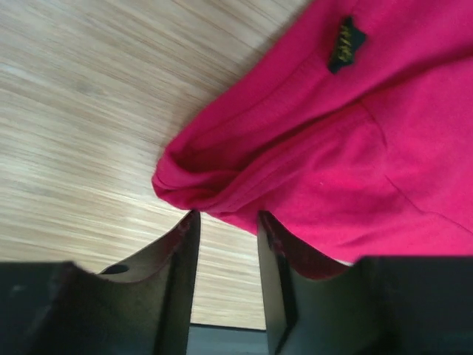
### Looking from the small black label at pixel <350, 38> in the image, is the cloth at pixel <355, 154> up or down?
down

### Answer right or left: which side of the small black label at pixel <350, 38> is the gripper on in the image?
left

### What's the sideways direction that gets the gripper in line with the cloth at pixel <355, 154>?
right

